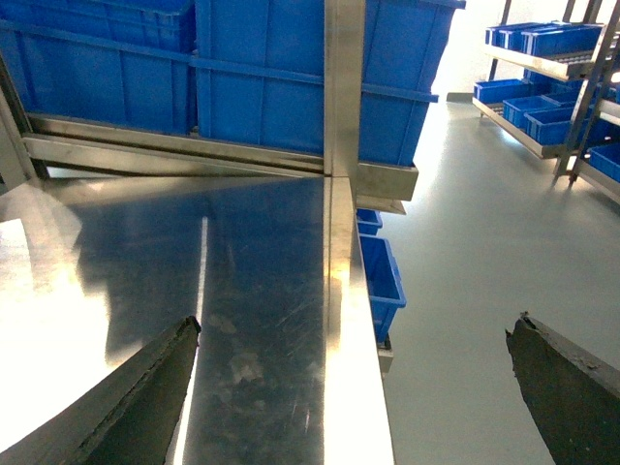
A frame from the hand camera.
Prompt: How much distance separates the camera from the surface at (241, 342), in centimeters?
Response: approx. 38.6 cm

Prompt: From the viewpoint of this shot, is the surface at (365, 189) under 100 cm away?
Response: yes

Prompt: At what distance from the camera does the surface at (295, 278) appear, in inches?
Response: approx. 18.8 in

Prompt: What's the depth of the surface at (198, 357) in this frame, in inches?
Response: approx. 14.5 in

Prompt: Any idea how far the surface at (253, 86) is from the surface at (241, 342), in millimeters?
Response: approx. 546 mm

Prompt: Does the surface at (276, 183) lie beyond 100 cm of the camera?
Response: no

